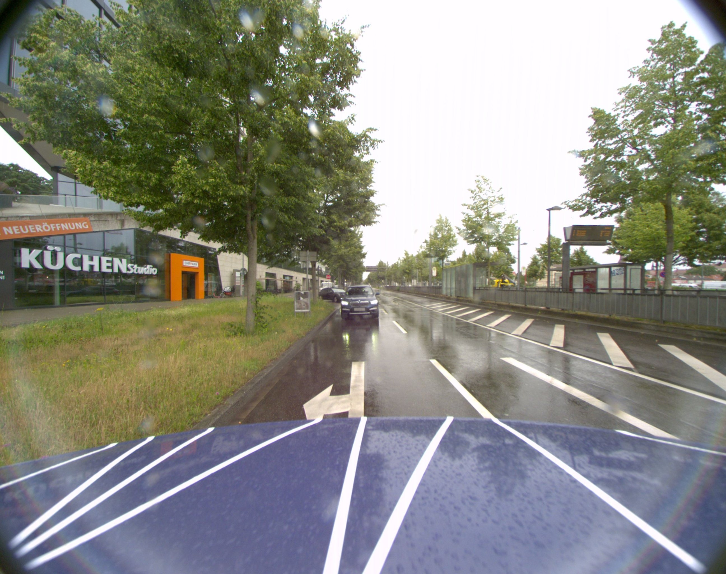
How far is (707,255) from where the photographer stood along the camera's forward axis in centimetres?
2274

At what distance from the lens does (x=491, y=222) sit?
16461 mm

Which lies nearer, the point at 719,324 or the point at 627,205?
the point at 719,324

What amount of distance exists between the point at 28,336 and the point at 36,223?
36.7 ft

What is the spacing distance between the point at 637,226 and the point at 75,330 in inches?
1133

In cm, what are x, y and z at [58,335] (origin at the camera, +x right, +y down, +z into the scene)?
(-831, 125, 692)

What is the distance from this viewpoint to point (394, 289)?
207 ft

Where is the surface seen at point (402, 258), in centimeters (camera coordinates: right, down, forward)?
(701, -574, 4739)

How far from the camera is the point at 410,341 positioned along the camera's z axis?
757 centimetres

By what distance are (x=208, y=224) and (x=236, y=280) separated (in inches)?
1053

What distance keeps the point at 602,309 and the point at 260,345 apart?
10.9m

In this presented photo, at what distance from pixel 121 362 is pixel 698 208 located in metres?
42.6

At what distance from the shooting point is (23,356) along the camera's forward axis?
195 inches

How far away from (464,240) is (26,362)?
719 inches

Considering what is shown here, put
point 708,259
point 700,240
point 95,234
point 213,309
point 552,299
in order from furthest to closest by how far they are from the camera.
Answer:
1. point 700,240
2. point 708,259
3. point 95,234
4. point 213,309
5. point 552,299

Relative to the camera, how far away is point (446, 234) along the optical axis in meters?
26.3

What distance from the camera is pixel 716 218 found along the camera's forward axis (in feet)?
76.0

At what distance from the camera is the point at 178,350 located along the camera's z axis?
5.65 meters

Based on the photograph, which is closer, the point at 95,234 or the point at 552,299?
the point at 552,299

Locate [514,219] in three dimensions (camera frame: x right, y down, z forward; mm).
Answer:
(9465, -4439, 16067)

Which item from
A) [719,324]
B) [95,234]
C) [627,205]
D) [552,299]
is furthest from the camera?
[95,234]

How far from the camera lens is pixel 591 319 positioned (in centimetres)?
888

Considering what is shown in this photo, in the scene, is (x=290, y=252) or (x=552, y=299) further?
(x=290, y=252)
